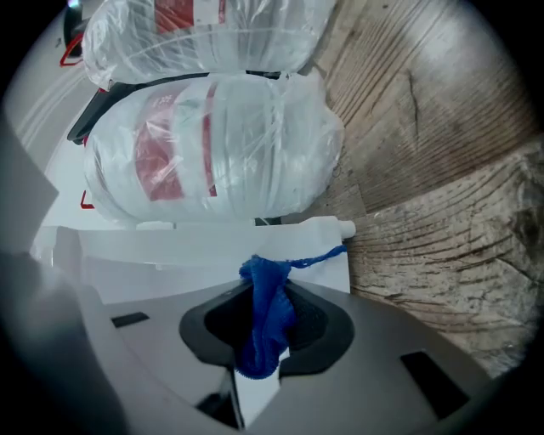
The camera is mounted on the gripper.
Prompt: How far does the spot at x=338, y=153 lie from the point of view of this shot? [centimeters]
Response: ~13.1 centimeters

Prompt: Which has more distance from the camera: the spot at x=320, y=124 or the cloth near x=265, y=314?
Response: The spot at x=320, y=124

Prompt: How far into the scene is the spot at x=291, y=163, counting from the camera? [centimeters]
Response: ~14.4 centimeters

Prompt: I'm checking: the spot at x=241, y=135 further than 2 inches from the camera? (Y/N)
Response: Y

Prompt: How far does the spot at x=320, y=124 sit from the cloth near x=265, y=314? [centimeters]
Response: ~19.5 centimeters

